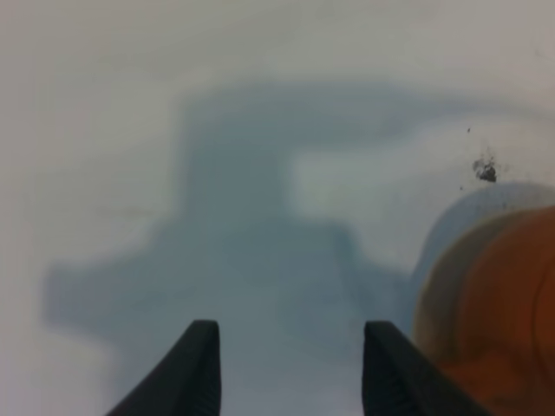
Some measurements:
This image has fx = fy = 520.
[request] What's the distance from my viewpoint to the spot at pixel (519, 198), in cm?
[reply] 22.7 cm
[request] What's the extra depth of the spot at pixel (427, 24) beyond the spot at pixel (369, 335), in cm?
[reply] 14.0 cm
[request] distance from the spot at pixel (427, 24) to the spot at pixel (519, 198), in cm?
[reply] 9.4 cm
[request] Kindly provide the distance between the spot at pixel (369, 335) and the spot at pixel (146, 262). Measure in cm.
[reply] 14.5 cm
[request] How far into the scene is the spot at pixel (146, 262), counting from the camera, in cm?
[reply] 23.5 cm
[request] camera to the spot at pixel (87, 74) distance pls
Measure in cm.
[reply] 26.4 cm
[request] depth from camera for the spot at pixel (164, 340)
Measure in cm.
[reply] 22.5 cm
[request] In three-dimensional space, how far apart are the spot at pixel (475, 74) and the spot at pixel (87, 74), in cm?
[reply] 18.7 cm
